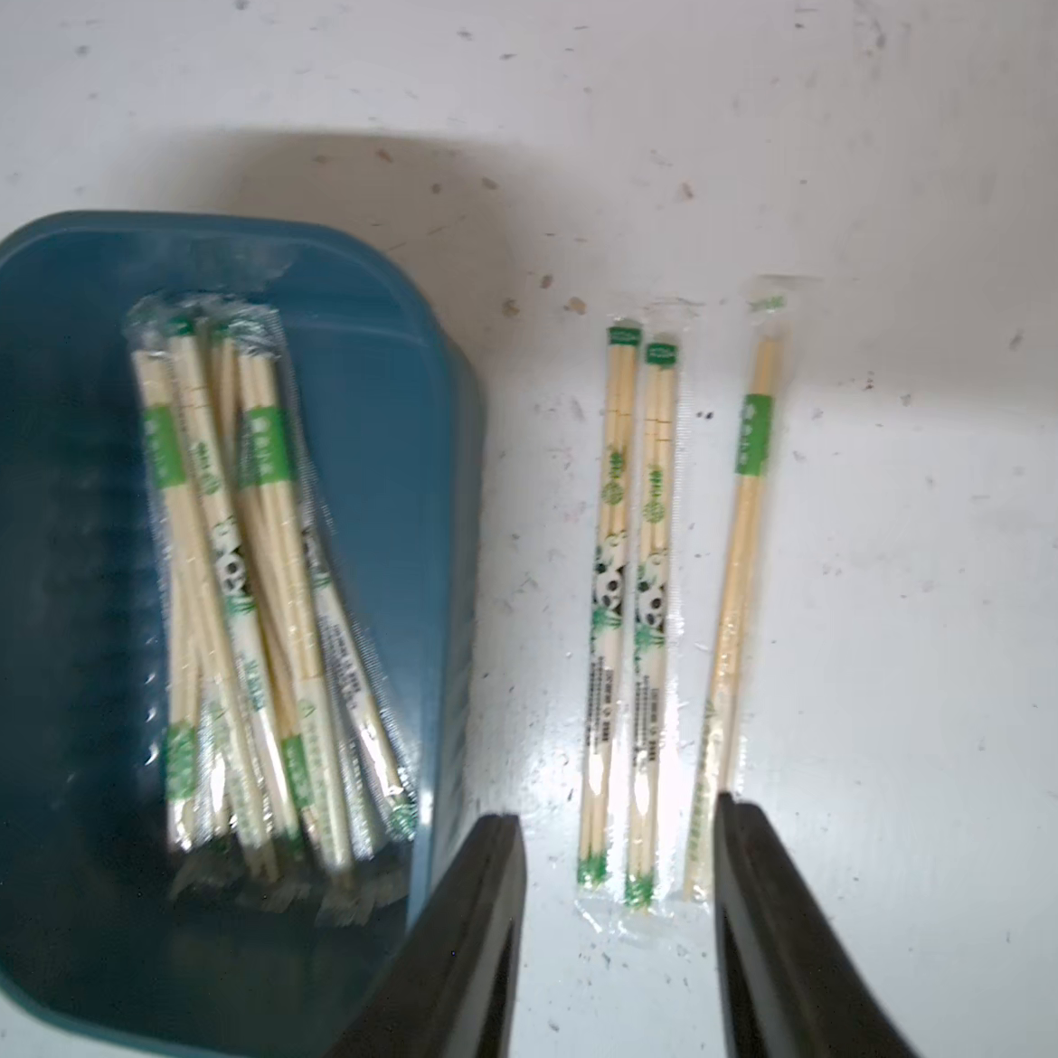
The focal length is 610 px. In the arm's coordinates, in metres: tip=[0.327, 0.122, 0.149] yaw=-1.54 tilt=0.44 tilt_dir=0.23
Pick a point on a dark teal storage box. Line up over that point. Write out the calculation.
Dark teal storage box: at (131, 969)
Spot straight below the gripper: (640, 640)
Offset right in the image ≈ -0.192 m
Offset up in the image ≈ -0.119 m
Image right, in the arm's axes = (cos(yaw), sin(yaw)) = (cos(-1.54), sin(-1.54)) = (0.031, -1.000)
Image up, in the arm's axes = (-sin(yaw), cos(yaw)) = (1.000, 0.031)
Move = offset right × image right + offset up × image up = -0.192 × (0.031, -1.000) + (-0.119) × (1.000, 0.031) = (-0.125, 0.188) m
Goal = tip + move = (0.327, 0.122) + (-0.125, 0.188) = (0.202, 0.310) m
Distance to move = √((-0.125)² + 0.188²) = 0.226 m
Lined up to begin with (within 0.02 m)? 0.226 ≥ 0.02, so no
